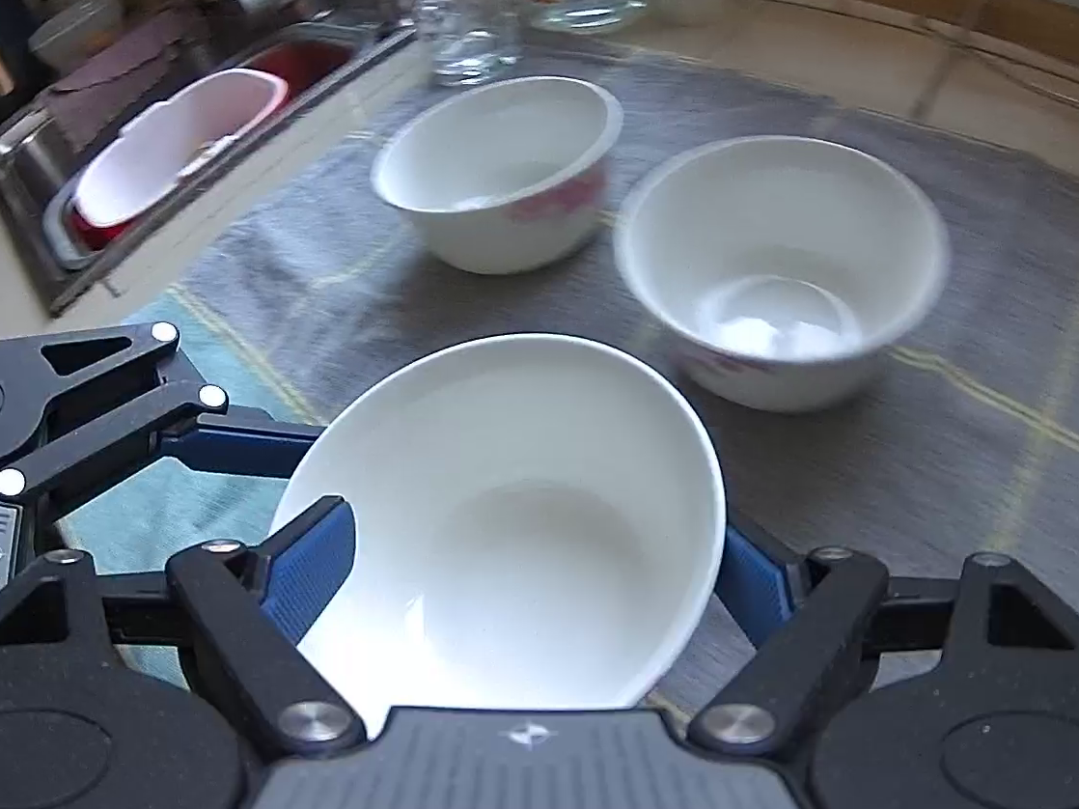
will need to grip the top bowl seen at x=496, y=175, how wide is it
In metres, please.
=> 0.089 meters.
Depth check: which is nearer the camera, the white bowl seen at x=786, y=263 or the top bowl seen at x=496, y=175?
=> The white bowl.
